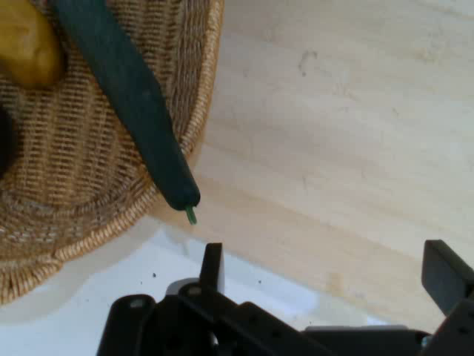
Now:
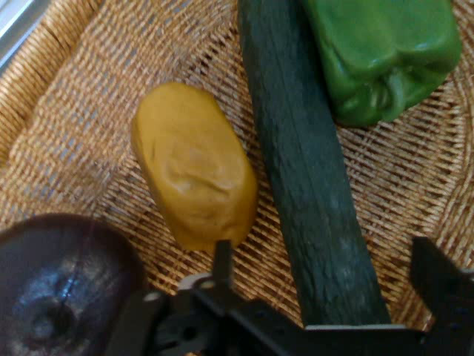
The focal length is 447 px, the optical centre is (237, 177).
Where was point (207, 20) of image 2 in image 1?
out of view
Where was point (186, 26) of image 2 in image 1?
out of view
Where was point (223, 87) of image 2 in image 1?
out of view
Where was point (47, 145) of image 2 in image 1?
out of view
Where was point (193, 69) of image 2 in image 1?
out of view
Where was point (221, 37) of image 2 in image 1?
out of view
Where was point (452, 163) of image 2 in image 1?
out of view
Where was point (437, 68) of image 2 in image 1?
out of view
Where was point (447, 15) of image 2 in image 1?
out of view
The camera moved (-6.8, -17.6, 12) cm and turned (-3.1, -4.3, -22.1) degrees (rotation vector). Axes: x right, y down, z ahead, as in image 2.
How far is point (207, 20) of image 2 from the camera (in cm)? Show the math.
In image 1: out of view, so can't triangulate
Depth ≈ 27.6 cm
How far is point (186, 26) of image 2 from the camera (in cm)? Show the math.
In image 1: out of view, so can't triangulate
Depth ≈ 27.3 cm
